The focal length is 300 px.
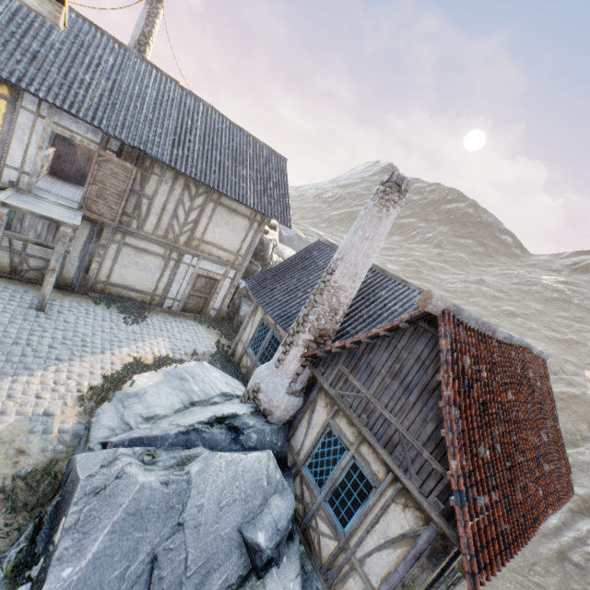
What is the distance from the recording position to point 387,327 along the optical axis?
5.76 metres

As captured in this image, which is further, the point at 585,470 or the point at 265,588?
the point at 585,470

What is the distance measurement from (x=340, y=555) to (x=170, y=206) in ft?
38.8

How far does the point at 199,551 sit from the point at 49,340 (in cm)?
717

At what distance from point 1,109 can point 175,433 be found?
404 inches

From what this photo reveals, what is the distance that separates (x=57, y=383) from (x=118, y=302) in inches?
190

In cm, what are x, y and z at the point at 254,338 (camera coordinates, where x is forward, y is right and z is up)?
(1116, -152, -166)

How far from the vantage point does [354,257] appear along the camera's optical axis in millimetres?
6961

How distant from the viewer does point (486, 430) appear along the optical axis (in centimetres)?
538

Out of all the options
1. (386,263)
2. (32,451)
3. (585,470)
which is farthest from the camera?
(386,263)

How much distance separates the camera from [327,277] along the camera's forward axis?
7.25 meters

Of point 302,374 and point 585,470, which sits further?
point 585,470

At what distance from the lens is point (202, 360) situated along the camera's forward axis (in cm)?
1113

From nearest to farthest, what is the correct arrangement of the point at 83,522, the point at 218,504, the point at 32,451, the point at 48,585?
the point at 48,585 < the point at 83,522 < the point at 218,504 < the point at 32,451

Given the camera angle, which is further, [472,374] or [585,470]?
[585,470]

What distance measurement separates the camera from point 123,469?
4.73 meters

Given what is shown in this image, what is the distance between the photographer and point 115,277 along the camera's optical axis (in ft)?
38.4

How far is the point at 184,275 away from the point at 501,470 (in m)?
12.2

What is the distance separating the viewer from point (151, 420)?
6.85 meters

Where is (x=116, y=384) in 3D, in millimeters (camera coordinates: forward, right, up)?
(8102, -4899, -2468)

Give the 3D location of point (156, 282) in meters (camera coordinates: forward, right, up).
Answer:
(12.55, -5.90, 0.53)

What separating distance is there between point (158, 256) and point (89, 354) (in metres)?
4.82

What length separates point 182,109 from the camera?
472 inches
